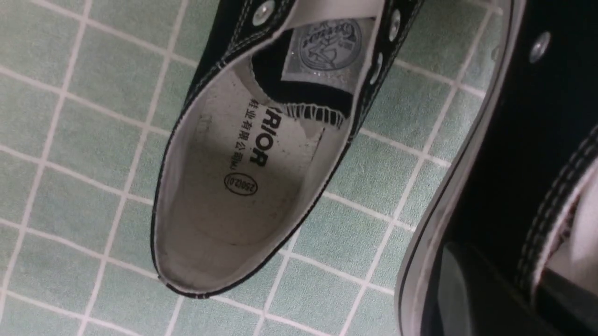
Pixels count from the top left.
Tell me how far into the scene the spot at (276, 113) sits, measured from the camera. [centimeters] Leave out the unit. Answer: 20.9
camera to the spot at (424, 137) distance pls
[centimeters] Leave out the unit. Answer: 22.9
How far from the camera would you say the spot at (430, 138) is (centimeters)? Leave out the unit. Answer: 22.9
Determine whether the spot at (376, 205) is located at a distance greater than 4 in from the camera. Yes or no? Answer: yes
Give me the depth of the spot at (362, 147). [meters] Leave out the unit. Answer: 0.231
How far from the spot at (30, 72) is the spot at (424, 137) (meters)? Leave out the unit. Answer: 0.215
